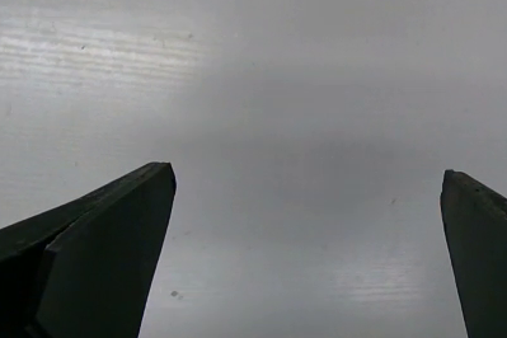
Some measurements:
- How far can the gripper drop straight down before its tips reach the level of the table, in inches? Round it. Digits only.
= 7
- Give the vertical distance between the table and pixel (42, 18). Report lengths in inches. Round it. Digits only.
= 0
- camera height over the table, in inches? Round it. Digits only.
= 13
